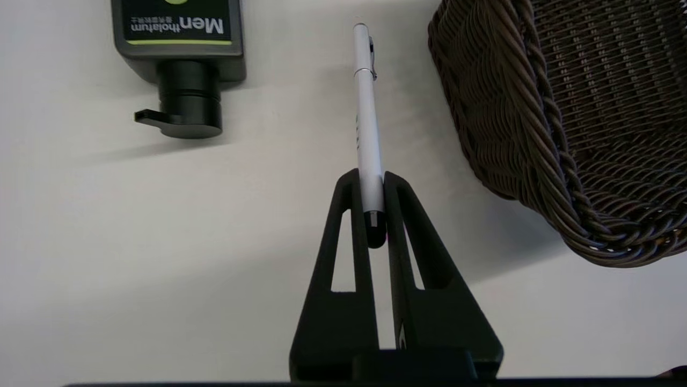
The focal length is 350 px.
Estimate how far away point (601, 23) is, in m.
0.273
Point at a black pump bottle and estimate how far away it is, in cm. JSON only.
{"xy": [177, 35], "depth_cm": 17.7}
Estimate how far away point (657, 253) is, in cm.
15.6
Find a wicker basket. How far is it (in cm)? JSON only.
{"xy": [564, 69], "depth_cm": 26.3}
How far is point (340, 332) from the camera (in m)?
0.069
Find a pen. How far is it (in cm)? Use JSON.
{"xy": [371, 172], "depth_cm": 12.6}
